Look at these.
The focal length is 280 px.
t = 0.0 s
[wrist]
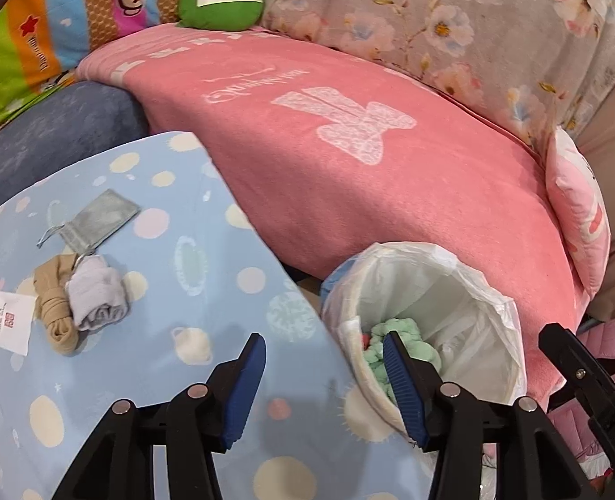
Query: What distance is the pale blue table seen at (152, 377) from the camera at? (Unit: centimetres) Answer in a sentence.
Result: The camera sees the pale blue table seen at (152, 377) at a depth of 19.5cm.
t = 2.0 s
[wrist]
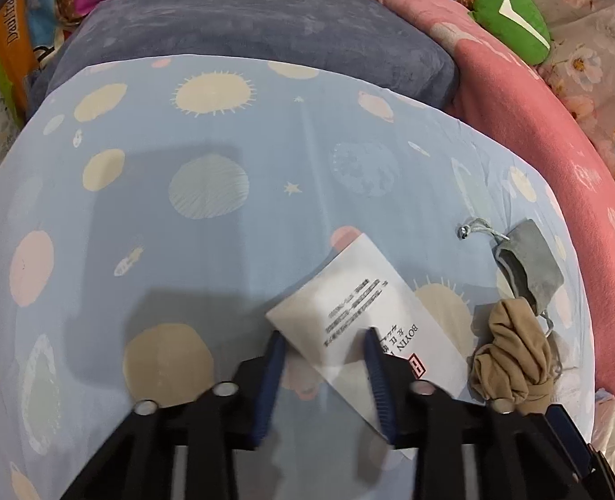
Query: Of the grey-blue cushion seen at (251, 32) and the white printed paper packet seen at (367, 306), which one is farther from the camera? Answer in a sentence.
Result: Of the white printed paper packet seen at (367, 306) and the grey-blue cushion seen at (251, 32), the camera is farther from the grey-blue cushion.
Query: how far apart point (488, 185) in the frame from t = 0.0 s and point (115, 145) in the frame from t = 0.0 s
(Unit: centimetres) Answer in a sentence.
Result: The distance separating point (488, 185) in the frame from t = 0.0 s and point (115, 145) in the frame from t = 0.0 s is roughly 86.8cm.
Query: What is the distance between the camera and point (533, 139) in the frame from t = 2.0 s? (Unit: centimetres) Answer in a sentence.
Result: The picture puts point (533, 139) in the frame from t = 2.0 s at a depth of 32.1cm.
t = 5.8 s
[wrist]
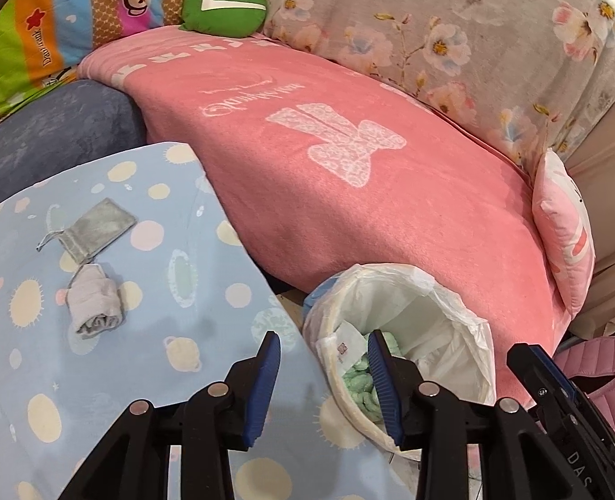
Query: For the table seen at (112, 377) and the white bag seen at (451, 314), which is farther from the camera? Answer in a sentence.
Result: Between the white bag seen at (451, 314) and the table seen at (112, 377), the one that lies farther from the camera is the white bag.
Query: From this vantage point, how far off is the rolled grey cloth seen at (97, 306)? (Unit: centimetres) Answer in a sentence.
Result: From the viewpoint of this photo, the rolled grey cloth seen at (97, 306) is 20.0cm away.
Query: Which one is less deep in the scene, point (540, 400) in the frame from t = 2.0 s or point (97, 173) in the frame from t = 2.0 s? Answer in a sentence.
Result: For point (540, 400) in the frame from t = 2.0 s versus point (97, 173) in the frame from t = 2.0 s, closer to the camera is point (540, 400) in the frame from t = 2.0 s.
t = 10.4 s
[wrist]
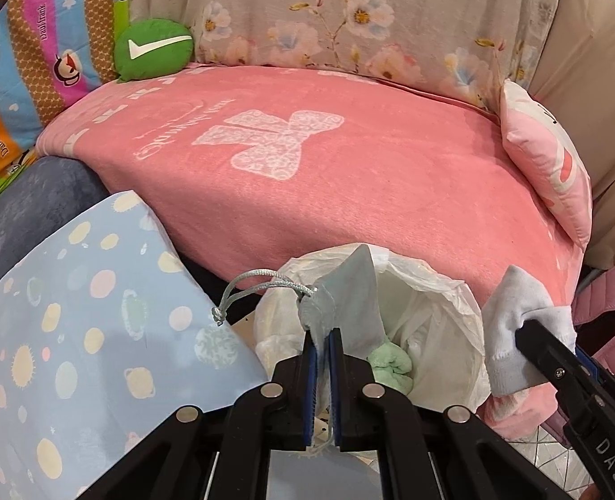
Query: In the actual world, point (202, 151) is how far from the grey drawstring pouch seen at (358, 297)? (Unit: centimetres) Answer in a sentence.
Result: The real-world distance between point (202, 151) and the grey drawstring pouch seen at (358, 297) is approximately 40.5cm.
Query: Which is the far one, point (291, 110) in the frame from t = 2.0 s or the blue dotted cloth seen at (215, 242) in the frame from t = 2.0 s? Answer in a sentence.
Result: Of point (291, 110) in the frame from t = 2.0 s and the blue dotted cloth seen at (215, 242) in the frame from t = 2.0 s, the one sitting further away is point (291, 110) in the frame from t = 2.0 s.
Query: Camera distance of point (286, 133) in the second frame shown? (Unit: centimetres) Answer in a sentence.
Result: Seen from the camera, point (286, 133) in the second frame shown lies at a depth of 17.9cm.
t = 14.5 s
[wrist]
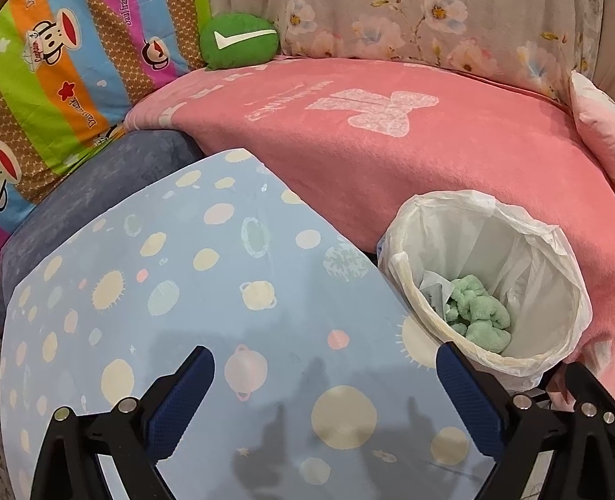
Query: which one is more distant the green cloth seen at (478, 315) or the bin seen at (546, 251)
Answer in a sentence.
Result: Measured from the camera, the farther of the green cloth seen at (478, 315) and the bin seen at (546, 251) is the green cloth.
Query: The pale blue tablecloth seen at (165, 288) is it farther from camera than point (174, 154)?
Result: No.
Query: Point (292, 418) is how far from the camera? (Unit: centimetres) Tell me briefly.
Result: The estimated depth of point (292, 418) from the camera is 19.5cm.
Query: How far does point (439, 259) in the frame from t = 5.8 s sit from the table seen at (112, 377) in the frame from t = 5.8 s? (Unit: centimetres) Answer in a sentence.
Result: distance from the table seen at (112, 377) in the frame from t = 5.8 s to point (439, 259) in the frame from t = 5.8 s is roughly 43.2cm
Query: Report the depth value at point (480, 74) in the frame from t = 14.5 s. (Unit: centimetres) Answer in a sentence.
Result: Relative to the camera, point (480, 74) in the frame from t = 14.5 s sits at a depth of 66.8cm.
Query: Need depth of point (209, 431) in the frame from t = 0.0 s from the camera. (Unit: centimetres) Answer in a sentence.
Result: Point (209, 431) in the frame from t = 0.0 s is at a depth of 6.2cm.
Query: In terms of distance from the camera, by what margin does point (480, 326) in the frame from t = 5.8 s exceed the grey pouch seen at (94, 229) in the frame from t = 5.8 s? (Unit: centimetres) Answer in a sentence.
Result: The extra depth of point (480, 326) in the frame from t = 5.8 s over the grey pouch seen at (94, 229) in the frame from t = 5.8 s is 5.7cm.
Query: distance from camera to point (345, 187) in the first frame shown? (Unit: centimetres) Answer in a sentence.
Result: The picture puts point (345, 187) in the first frame shown at a depth of 36.7cm.
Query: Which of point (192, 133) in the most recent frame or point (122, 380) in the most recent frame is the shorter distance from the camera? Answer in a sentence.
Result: Between point (192, 133) in the most recent frame and point (122, 380) in the most recent frame, the lens is nearest to point (122, 380) in the most recent frame.
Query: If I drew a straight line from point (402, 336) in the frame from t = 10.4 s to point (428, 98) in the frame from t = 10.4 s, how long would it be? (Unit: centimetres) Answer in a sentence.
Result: Measured in 3D, the distance from point (402, 336) in the frame from t = 10.4 s to point (428, 98) in the frame from t = 10.4 s is 73.0cm.
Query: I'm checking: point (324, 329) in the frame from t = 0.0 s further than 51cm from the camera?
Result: No.
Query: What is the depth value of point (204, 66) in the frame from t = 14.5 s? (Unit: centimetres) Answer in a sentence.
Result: From where the picture was taken, point (204, 66) in the frame from t = 14.5 s is about 101.0cm away.
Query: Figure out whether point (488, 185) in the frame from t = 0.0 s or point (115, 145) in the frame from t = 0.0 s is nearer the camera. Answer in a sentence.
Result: Point (115, 145) in the frame from t = 0.0 s and point (488, 185) in the frame from t = 0.0 s differ in depth, and the closer of them is point (488, 185) in the frame from t = 0.0 s.
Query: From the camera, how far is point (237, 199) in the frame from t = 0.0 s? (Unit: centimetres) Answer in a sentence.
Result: The distance between the lens and point (237, 199) in the frame from t = 0.0 s is 49.8cm.
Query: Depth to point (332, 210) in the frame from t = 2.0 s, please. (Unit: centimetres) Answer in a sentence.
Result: Point (332, 210) in the frame from t = 2.0 s is at a depth of 16.0cm.
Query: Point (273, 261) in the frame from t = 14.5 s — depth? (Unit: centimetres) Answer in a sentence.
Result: Seen from the camera, point (273, 261) in the frame from t = 14.5 s lies at a depth of 30.8cm.
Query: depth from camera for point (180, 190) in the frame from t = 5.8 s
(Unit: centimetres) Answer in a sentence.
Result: The camera is separated from point (180, 190) in the frame from t = 5.8 s by 36.3cm.
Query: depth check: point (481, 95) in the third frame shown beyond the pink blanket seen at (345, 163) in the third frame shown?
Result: Yes.
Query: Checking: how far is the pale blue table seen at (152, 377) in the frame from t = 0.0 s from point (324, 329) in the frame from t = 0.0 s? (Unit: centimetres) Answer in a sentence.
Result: As the crow flies, the pale blue table seen at (152, 377) in the frame from t = 0.0 s to point (324, 329) in the frame from t = 0.0 s is 17.3cm.
